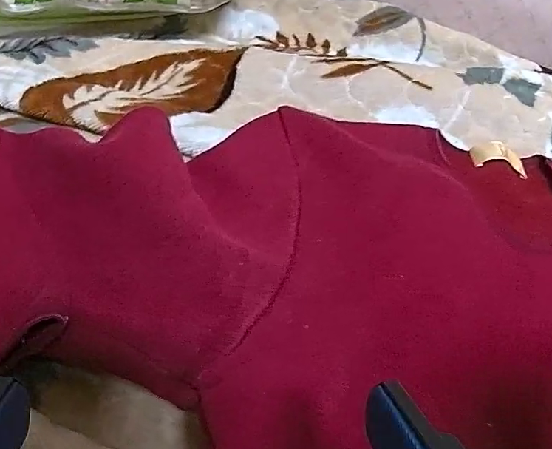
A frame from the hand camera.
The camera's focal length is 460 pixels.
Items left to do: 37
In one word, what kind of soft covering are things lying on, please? Blanket
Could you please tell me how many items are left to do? 37 items
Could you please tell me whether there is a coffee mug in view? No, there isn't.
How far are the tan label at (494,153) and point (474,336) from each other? Approximately 15.9cm.
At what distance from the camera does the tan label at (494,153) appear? Estimated at 29.5cm.
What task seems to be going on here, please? Handling or folding a garment
